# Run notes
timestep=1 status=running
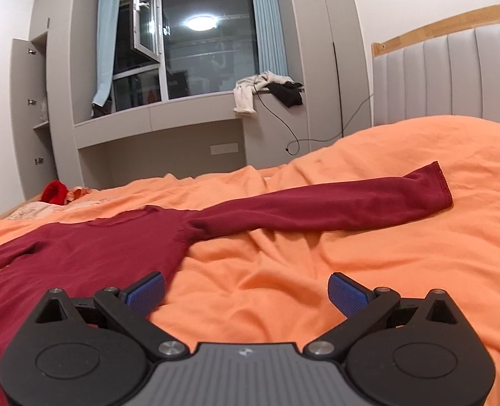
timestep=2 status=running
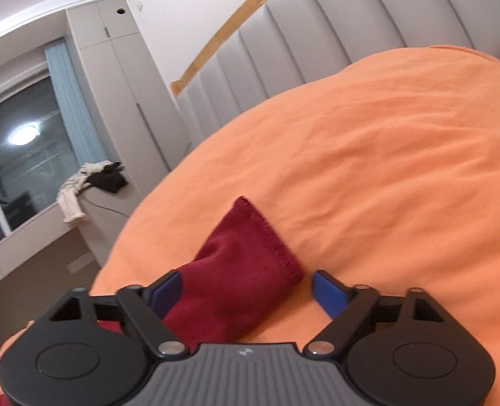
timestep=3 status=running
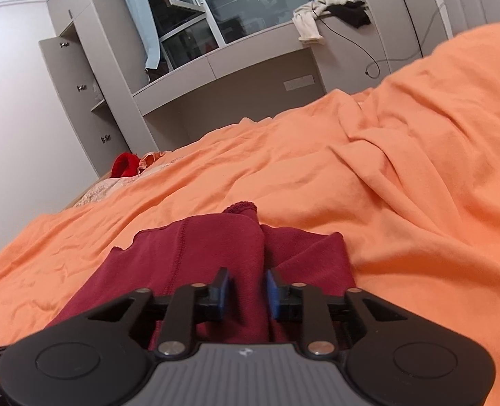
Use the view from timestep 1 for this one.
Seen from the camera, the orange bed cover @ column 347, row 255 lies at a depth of 271 mm.
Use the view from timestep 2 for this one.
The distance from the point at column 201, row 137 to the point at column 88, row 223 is 898 mm.
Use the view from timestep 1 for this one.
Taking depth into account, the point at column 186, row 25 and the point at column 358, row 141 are 2560 mm apart.
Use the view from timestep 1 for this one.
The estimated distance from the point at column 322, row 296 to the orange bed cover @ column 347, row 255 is 91 mm.
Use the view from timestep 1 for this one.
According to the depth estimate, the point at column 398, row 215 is 294 mm from the camera.
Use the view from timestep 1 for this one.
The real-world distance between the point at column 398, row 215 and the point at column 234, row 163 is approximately 2095 mm.
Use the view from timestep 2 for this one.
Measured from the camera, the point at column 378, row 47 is 449 mm away.
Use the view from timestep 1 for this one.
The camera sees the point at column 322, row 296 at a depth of 197 mm.
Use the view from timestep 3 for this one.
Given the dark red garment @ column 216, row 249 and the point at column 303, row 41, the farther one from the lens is the point at column 303, row 41.
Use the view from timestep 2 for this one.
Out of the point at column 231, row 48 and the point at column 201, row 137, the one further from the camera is the point at column 201, row 137.
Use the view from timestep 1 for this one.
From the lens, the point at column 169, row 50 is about 2197 mm away.
